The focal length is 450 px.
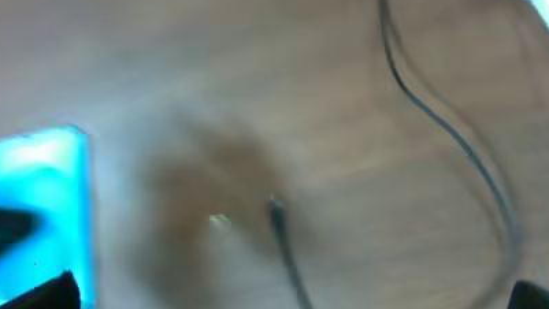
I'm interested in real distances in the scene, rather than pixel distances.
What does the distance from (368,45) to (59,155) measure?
0.884 ft

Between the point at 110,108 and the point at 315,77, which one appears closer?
the point at 315,77

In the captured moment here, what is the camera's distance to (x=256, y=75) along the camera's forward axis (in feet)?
1.417

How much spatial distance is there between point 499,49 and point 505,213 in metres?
0.137

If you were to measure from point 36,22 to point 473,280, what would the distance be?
539 millimetres

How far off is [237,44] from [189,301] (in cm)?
25.6

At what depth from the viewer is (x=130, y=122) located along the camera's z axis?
47.5 cm

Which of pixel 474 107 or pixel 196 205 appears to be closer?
pixel 474 107

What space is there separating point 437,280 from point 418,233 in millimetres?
42

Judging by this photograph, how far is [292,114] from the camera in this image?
418mm

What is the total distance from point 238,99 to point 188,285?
188 millimetres

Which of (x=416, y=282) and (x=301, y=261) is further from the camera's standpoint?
(x=301, y=261)

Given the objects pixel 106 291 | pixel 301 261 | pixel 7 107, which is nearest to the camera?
pixel 301 261

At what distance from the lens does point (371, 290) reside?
0.385m

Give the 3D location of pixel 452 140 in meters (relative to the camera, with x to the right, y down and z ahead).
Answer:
(0.151, -0.012, 0.371)

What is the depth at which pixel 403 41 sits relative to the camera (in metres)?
0.389

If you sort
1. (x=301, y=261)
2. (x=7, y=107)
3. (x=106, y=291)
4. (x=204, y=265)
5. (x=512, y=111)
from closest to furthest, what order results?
(x=512, y=111), (x=301, y=261), (x=204, y=265), (x=106, y=291), (x=7, y=107)

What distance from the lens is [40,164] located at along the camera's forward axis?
0.313 metres

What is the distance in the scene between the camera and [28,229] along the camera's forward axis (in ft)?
0.962

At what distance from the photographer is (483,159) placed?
1.187 feet

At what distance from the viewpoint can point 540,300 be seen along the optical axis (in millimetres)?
83

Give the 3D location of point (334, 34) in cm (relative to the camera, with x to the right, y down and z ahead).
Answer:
(5.7, -11.2, 40.9)

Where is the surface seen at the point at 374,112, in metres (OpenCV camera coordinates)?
(0.090, -0.038, 0.393)
